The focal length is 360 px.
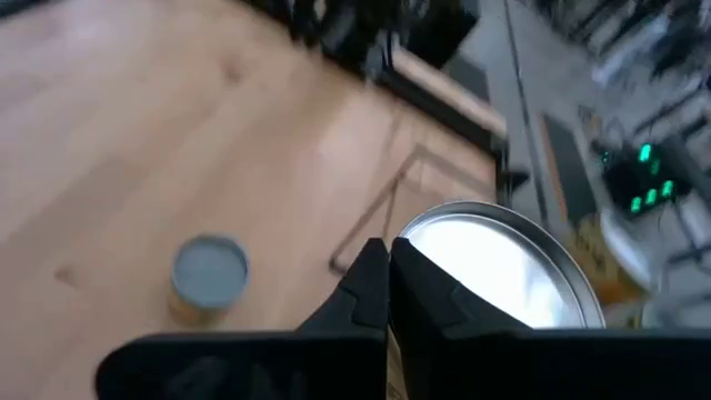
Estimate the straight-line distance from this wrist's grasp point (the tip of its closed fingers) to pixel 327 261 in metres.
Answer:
0.325

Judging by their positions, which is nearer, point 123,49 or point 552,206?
point 123,49

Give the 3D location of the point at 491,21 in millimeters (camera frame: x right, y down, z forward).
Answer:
(1594, -2072, 4163)

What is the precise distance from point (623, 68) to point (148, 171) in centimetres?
576.9

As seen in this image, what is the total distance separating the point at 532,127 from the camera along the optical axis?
3183mm

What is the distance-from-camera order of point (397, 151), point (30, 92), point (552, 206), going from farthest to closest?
point (552, 206), point (397, 151), point (30, 92)

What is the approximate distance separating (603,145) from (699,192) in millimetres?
1042

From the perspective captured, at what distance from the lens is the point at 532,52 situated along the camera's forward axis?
4.412 meters

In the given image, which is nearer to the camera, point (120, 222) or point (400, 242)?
point (400, 242)

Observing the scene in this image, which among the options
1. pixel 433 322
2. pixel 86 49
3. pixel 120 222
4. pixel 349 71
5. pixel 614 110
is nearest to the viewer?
pixel 433 322

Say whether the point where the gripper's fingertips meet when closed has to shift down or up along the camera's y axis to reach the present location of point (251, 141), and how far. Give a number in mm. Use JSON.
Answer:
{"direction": "up", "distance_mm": 95}

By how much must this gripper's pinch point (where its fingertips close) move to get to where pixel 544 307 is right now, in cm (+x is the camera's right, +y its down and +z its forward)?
(5.7, 2.0, 1.7)

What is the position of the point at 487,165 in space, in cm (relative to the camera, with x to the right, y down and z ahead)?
(26.5, -6.9, 71.8)

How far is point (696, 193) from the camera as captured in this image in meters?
2.747

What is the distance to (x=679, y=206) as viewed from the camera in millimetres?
2901

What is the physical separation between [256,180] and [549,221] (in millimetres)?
2502

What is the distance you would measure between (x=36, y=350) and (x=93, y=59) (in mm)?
335

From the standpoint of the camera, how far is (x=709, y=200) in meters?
2.655

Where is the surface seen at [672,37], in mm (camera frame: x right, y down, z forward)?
(3649, -1860, 4095)

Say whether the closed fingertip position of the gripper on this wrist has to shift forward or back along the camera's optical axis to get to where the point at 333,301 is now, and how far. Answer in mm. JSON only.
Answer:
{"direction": "back", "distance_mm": 42}

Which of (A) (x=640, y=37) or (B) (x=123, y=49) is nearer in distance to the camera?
(B) (x=123, y=49)

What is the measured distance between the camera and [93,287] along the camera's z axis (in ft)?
0.999

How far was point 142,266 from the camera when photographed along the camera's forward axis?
0.331 m

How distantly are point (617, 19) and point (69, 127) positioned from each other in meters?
5.968

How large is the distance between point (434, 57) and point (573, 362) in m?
2.237

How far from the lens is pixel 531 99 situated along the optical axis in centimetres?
351.4

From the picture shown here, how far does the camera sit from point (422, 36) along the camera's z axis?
6.646 feet
